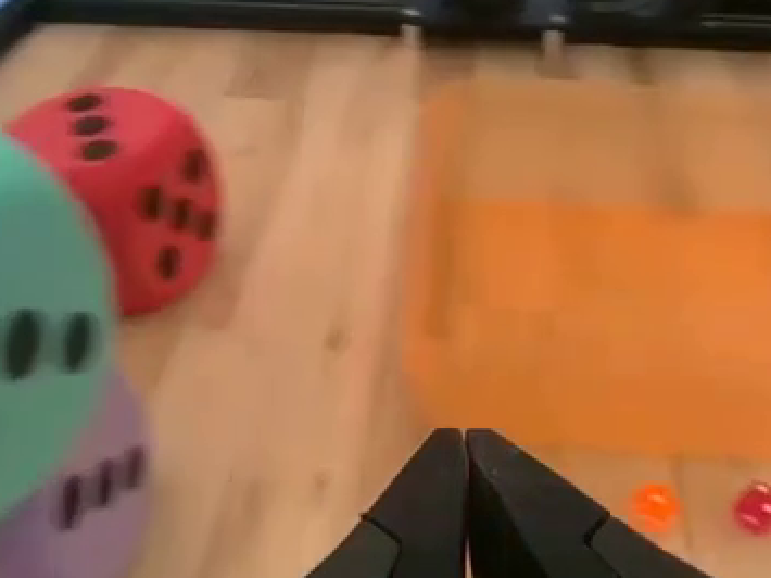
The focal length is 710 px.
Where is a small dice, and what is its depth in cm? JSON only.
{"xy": [114, 140], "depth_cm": 30.1}
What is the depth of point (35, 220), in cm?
16.3
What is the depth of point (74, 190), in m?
0.287
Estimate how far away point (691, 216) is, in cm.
39.4
